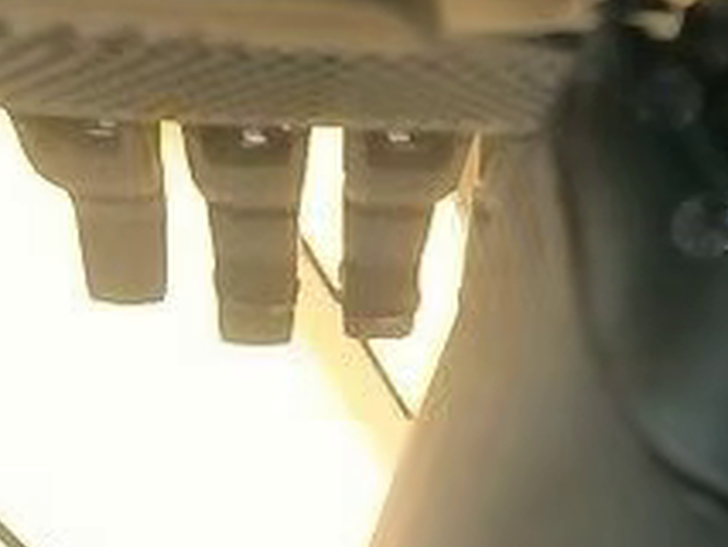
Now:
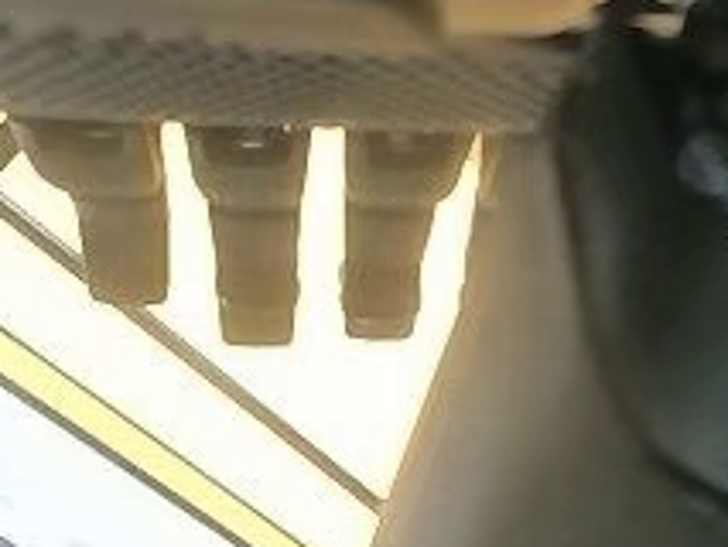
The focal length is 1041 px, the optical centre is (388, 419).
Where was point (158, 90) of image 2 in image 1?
on the gripper
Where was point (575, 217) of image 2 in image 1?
on the gripper
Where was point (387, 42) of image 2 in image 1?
on the gripper
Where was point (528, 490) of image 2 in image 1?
on the gripper
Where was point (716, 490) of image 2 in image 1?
on the gripper
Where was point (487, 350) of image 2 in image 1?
on the gripper
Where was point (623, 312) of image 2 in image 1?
on the gripper
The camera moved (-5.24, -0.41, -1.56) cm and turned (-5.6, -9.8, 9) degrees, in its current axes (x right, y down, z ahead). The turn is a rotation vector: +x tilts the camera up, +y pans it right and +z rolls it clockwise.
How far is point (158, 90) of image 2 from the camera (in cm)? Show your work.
Match in image 1: it moves with the camera, so can't triangulate
Depth: about 7.7 cm
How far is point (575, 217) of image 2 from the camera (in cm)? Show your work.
Match in image 1: it moves with the camera, so can't triangulate
Depth: about 5.4 cm
